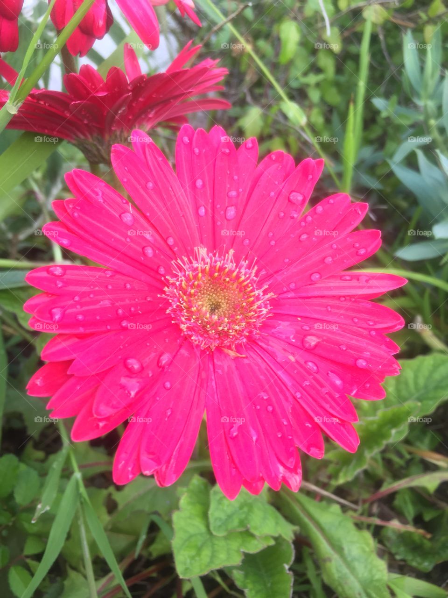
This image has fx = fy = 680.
[INFO] sensor-to-spot at (282, 172) distance (m): 0.19
[INFO] distance the spot at (282, 172) to the flower center disc at (216, 300) (m): 0.04
[INFO] farther from camera (the spot at (128, 228) vs the flower center disc at (216, 300)): flower center disc at (216, 300)
[INFO] the spot at (364, 372) depth estimate (m): 0.18
[INFO] distance between the spot at (128, 228) and the spot at (178, 438) (m): 0.05
[INFO] the spot at (178, 438) distance from lens (m): 0.16
